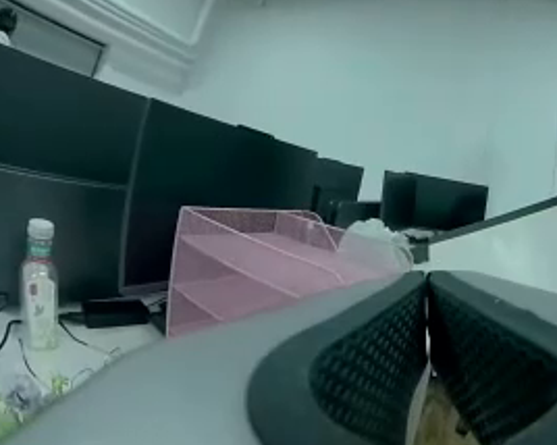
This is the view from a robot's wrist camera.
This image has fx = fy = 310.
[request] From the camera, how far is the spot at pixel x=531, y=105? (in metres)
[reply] In this image, the depth of the spot at pixel x=531, y=105 is roughly 1.584m.
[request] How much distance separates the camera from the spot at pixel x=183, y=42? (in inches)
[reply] The depth of the spot at pixel x=183, y=42 is 120.2in.
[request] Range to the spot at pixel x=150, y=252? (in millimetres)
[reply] The spot at pixel x=150, y=252 appears at a camera distance of 597mm.
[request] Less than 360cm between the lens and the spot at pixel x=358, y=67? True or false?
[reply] True.
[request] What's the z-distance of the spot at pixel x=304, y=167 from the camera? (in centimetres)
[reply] Along the camera's viewing axis, the spot at pixel x=304, y=167 is 90.5cm out.
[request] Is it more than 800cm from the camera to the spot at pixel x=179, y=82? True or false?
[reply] False.
